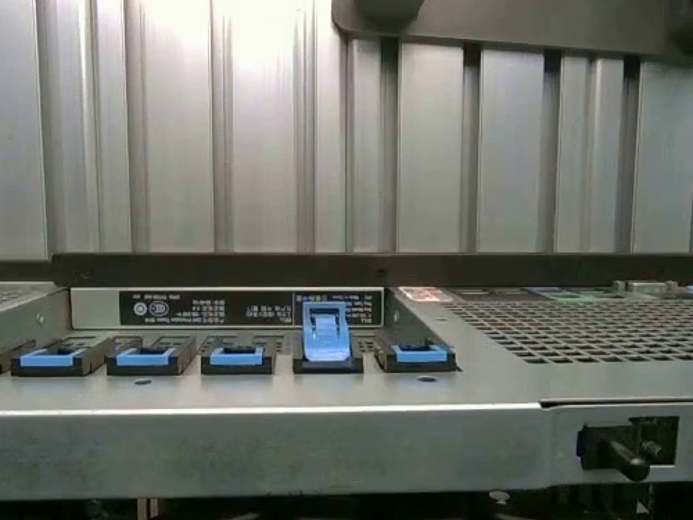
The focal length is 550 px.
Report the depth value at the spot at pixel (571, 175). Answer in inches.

10.7 inches.

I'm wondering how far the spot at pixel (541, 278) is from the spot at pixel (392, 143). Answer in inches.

3.7 inches.

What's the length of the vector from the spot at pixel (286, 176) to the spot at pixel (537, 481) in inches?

7.4 inches.

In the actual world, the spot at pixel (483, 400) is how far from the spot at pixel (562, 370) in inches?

1.2 inches.

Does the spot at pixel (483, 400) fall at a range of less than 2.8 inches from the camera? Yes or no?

No.

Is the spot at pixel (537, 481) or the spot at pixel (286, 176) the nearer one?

The spot at pixel (537, 481).

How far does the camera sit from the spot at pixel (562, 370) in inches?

4.8 inches.

